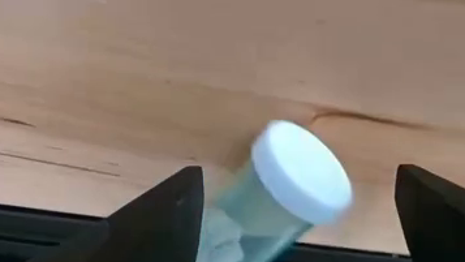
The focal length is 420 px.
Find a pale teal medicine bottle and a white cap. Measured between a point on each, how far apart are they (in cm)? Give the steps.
Pale teal medicine bottle: pixel (287, 196), depth ≈ 10.5 cm
White cap: pixel (298, 168), depth ≈ 10.6 cm
Difference across the image ≈ 0.7 cm
Depth difference = 10.6 − 10.5 = 0.1 cm
Total distance = √(difference across the image² + depth difference²) = √(0.7² + 0.1²) = 0.7 cm
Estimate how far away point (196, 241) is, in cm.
9.6
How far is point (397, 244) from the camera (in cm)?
13.6
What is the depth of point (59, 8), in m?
0.095
